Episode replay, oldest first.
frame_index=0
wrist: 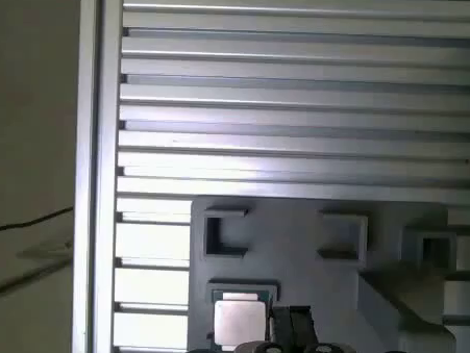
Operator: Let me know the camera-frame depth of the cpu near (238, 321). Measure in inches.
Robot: approximately 13.0 inches
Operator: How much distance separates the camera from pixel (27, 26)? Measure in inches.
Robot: approximately 48.8 inches
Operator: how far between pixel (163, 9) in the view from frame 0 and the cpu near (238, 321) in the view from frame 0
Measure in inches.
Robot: approximately 10.6 inches
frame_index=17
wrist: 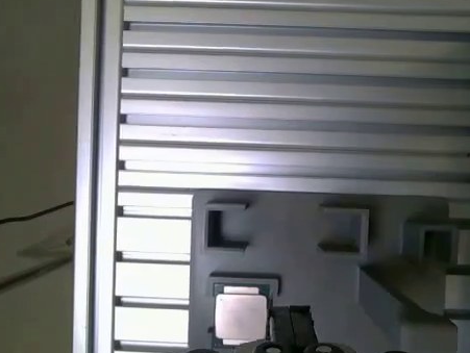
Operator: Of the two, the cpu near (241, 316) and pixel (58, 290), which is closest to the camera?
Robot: the cpu near (241, 316)
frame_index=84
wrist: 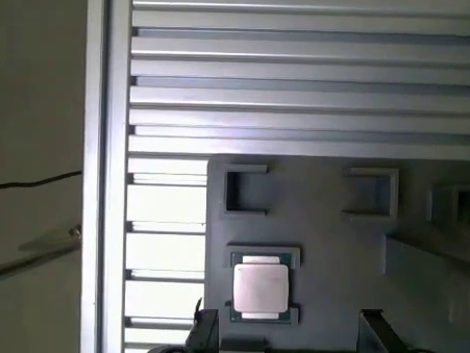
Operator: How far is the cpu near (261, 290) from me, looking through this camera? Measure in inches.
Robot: approximately 12.2 inches
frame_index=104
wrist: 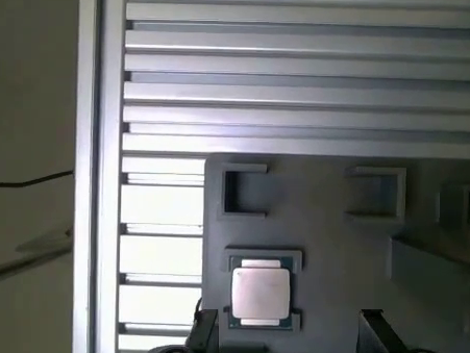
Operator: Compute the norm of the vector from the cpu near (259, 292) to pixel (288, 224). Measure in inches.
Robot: approximately 2.2 inches
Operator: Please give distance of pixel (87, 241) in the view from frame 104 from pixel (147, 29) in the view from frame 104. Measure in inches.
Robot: approximately 6.7 inches
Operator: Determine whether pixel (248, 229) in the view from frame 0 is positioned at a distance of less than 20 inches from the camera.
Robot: yes
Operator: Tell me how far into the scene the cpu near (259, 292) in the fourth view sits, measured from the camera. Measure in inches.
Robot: approximately 11.6 inches
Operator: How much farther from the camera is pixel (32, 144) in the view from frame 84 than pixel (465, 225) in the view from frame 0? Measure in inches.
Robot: 34.4 inches
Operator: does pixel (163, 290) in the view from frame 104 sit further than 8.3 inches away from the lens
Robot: yes
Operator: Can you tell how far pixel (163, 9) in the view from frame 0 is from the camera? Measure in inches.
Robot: approximately 14.2 inches
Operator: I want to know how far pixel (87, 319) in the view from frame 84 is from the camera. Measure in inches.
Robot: approximately 13.3 inches
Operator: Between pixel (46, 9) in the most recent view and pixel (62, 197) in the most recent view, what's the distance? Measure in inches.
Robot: approximately 20.8 inches
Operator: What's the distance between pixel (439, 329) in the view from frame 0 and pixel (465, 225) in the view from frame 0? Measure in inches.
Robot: approximately 6.5 inches
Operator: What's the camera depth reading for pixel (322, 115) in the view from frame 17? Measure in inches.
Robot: approximately 13.7 inches
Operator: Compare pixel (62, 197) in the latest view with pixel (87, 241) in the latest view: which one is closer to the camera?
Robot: pixel (87, 241) in the latest view
